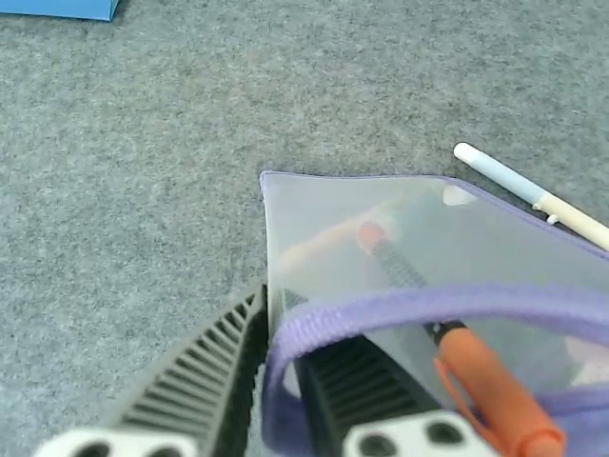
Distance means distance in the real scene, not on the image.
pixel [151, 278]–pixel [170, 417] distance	227 mm
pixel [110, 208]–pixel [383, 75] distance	225 mm
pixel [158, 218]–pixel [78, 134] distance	99 mm
